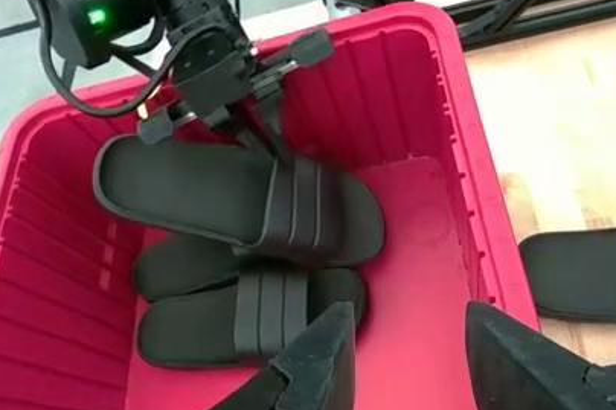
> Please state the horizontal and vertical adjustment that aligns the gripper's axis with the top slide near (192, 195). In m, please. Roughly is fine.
0.16 m left, 0.06 m down
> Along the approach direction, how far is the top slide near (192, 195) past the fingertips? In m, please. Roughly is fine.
0.32 m
